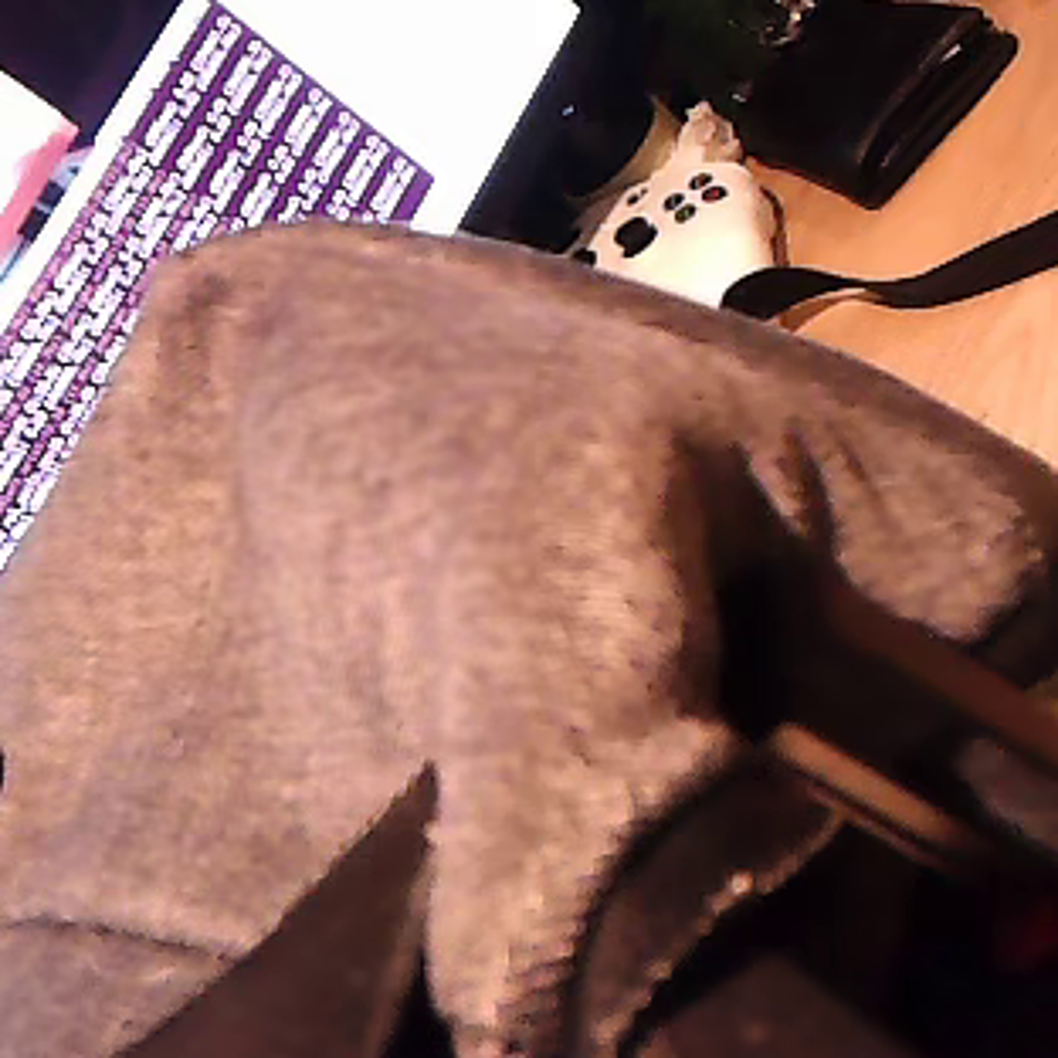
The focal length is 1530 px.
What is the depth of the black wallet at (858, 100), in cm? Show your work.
Physical size ≈ 9.2 cm
Endpoints: (818, 182), (909, 0)
Size in the image = sqrt((909 - 818)^2 + (182 - 0)^2) = 203 px
Distance = focal length * physical size / size in the image = 1530 * 9.2 / 203 = 69.3 cm
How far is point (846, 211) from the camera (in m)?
0.670
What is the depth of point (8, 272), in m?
0.557
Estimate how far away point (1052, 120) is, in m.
0.608
